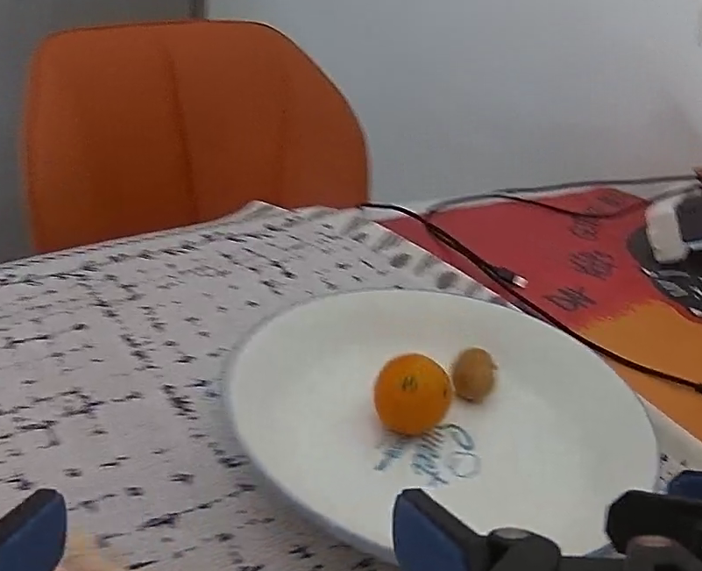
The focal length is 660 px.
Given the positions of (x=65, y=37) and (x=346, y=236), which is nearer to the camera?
(x=346, y=236)

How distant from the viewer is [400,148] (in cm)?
123.9

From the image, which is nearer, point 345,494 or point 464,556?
point 464,556

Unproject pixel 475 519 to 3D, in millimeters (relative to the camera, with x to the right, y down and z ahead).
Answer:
(57, 100, 269)

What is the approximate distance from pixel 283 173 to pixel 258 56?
164 mm

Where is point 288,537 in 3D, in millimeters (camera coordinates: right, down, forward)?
(-23, 102, 251)

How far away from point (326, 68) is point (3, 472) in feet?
4.05

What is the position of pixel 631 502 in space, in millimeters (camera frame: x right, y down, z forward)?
(90, 64, 182)

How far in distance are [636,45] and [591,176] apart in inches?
8.40

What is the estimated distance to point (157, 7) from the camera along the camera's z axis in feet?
5.17

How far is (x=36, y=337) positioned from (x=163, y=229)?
0.43 meters

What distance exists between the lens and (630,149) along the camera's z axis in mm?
865

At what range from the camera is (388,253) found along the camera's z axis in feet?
1.67

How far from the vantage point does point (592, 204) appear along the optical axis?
2.494 feet

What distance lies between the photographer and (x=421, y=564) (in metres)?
0.12

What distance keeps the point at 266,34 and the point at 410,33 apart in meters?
0.38

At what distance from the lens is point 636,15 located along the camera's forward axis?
2.616ft

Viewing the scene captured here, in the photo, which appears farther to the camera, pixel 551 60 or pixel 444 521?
pixel 551 60

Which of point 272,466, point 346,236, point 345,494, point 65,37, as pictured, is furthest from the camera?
point 65,37

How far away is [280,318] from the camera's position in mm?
334

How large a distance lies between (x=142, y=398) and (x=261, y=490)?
87 mm

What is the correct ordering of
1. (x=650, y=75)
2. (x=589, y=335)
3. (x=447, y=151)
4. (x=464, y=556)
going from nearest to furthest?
(x=464, y=556) → (x=589, y=335) → (x=650, y=75) → (x=447, y=151)

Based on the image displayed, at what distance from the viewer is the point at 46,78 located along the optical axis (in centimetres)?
62.9
